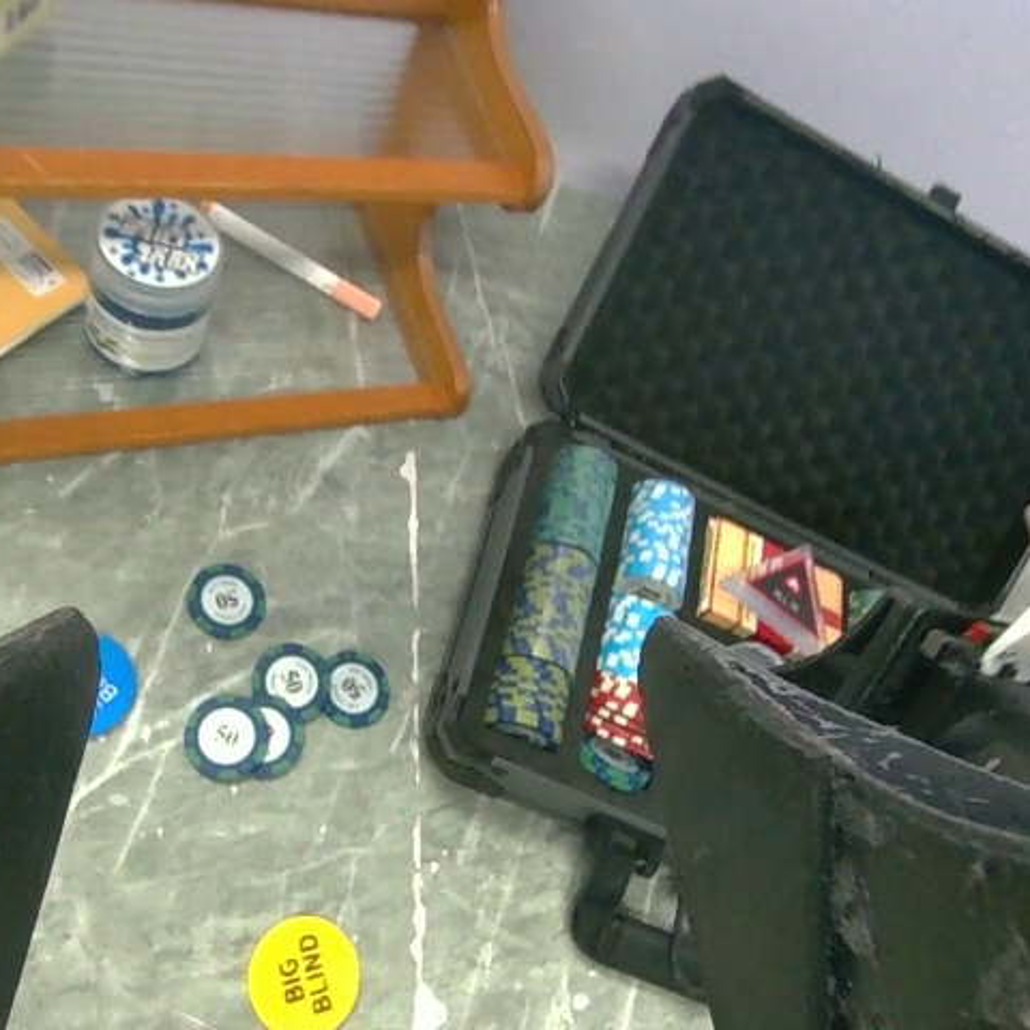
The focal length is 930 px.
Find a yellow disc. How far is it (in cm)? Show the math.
Pixel: (303, 970)
Edges: (247, 972), (359, 972)
Apparent span = 359 - 247 = 112 px
Real span ≈ 5.0 cm
Depth = focal length × real span / apparent span = 930 × 5.0 / 112 = 41.5 cm
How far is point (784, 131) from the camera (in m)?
0.529
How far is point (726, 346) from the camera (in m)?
0.563
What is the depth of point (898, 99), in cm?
66.5
